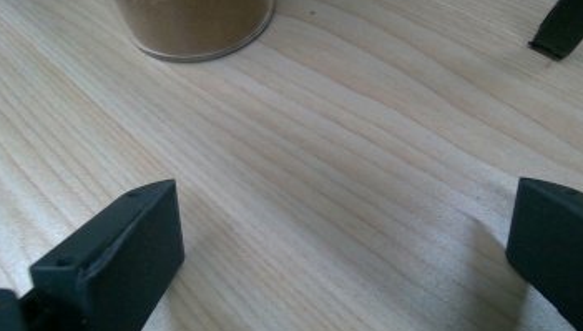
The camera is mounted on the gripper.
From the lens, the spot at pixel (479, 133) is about 6 inches away.
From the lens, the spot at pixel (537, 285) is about 3 inches away.
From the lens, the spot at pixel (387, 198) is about 5 inches away.
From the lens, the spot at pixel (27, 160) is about 6 inches away.
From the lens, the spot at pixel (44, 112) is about 6 inches away.
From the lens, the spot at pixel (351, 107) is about 6 inches away.
